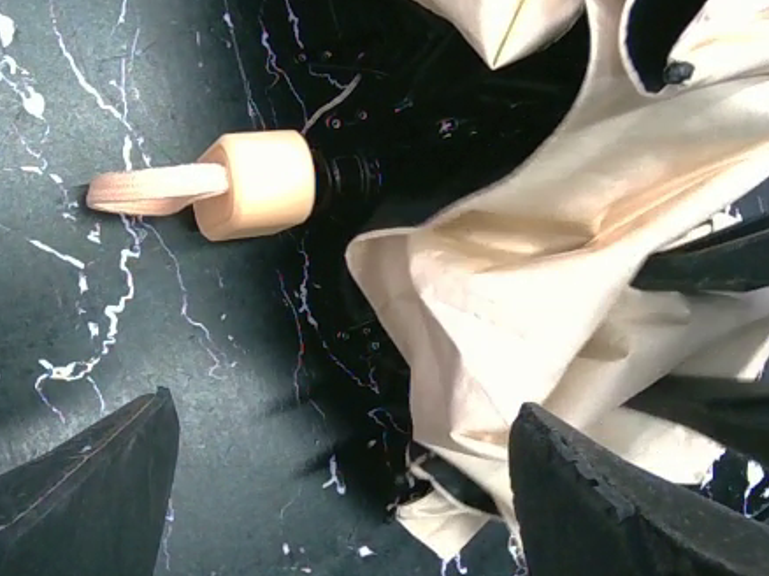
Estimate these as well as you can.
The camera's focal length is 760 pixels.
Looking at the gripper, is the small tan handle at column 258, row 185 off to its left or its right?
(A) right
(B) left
(B)

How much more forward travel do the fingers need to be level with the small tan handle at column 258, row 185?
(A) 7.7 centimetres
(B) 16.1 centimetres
(A)

